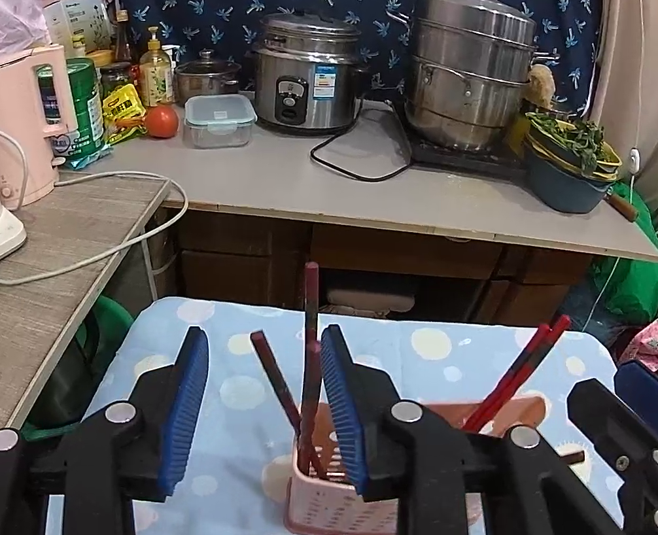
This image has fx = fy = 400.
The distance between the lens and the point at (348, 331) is 504 mm.
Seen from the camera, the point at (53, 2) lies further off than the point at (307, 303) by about 432 mm.
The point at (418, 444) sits 73 mm from the camera.
